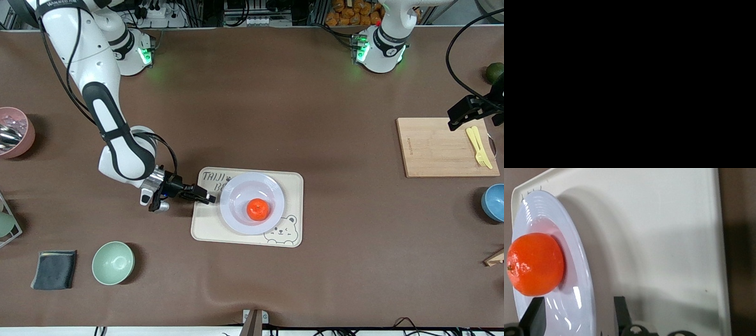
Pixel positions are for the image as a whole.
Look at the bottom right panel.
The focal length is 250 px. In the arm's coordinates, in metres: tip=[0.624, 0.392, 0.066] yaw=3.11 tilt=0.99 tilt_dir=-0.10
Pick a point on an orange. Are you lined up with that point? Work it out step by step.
Orange: pixel (536, 263)
Spot straight below the gripper: (643, 289)
Error right in the image ~ -0.116 m
Error up in the image ~ 0.004 m
Image right, in the arm's axes = (cos(yaw), sin(yaw)) = (cos(3.11), sin(3.11)) = (-1.000, 0.032)
Image up, in the arm's axes = (-sin(yaw), cos(yaw)) = (-0.032, -1.000)
Move = error right * image right + error up * image up = -0.116 * (-1.000, 0.032) + 0.004 * (-0.032, -1.000) = (0.116, -0.008) m
Target = tip + move = (0.624, 0.392) + (0.116, -0.008) = (0.740, 0.384) m
Distance to move = sqrt(0.116**2 + (-0.008)**2) = 0.116 m
Lined up (within 0.02 m)? 0.116 >= 0.02, so no
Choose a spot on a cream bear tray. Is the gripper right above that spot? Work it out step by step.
Cream bear tray: pixel (657, 192)
Spot straight below the gripper: (643, 289)
Error right in the image ~ 0.015 m
Error up in the image ~ 0.076 m
Image right, in the arm's axes = (cos(yaw), sin(yaw)) = (cos(3.11), sin(3.11)) = (-1.000, 0.032)
Image up, in the arm's axes = (-sin(yaw), cos(yaw)) = (-0.032, -1.000)
Move = error right * image right + error up * image up = 0.015 * (-1.000, 0.032) + 0.076 * (-0.032, -1.000) = (-0.017, -0.076) m
Target = tip + move = (0.624, 0.392) + (-0.017, -0.076) = (0.607, 0.316) m
Distance to move = sqrt((-0.017)**2 + (-0.076)**2) = 0.078 m
Lined up (within 0.02 m)? 0.078 >= 0.02, so no
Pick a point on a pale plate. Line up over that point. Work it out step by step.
Pale plate: pixel (579, 275)
Spot straight below the gripper: (643, 289)
Error right in the image ~ -0.053 m
Error up in the image ~ 0.004 m
Image right, in the arm's axes = (cos(yaw), sin(yaw)) = (cos(3.11), sin(3.11)) = (-1.000, 0.032)
Image up, in the arm's axes = (-sin(yaw), cos(yaw)) = (-0.032, -1.000)
Move = error right * image right + error up * image up = -0.053 * (-1.000, 0.032) + 0.004 * (-0.032, -1.000) = (0.053, -0.006) m
Target = tip + move = (0.624, 0.392) + (0.053, -0.006) = (0.677, 0.386) m
Distance to move = sqrt(0.053**2 + (-0.006)**2) = 0.053 m
Already lined up (within 0.02 m)? 0.053 >= 0.02, so no
